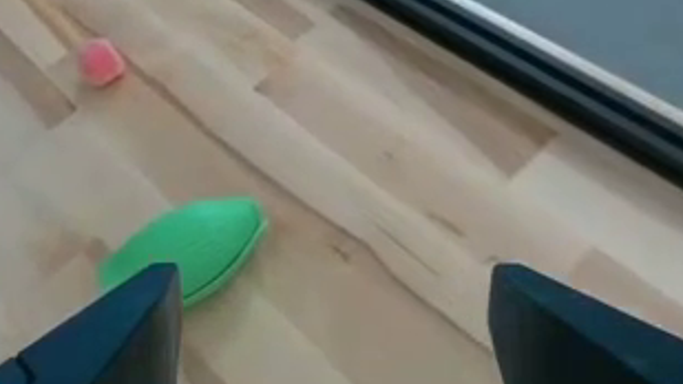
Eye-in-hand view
How far is the spot at (x=195, y=54) from me, looking through this camera? Roughly is fine.
roughly 48 cm

quick q: the spot at (x=465, y=102) under 80 cm from the cam? Write 1 for yes and 0 for no.
1

Could you estimate how far the spot at (x=188, y=16) is from the camera? Roughly is fine.
roughly 51 cm

Guess how far the spot at (x=133, y=3) is from the lens. Roughly is fine.
roughly 52 cm

Of the two, the spot at (x=133, y=76) and the spot at (x=314, y=265), which is closest to the camera?
the spot at (x=314, y=265)

For this image, determine the depth of the spot at (x=334, y=153). Roughly is fine.
roughly 42 cm

Please estimate how far the spot at (x=195, y=54) lies from the spot at (x=188, y=16). Roughly is fine.
roughly 4 cm

how far apart the spot at (x=334, y=153) and the spot at (x=133, y=76)
Roughly is fine.
roughly 16 cm

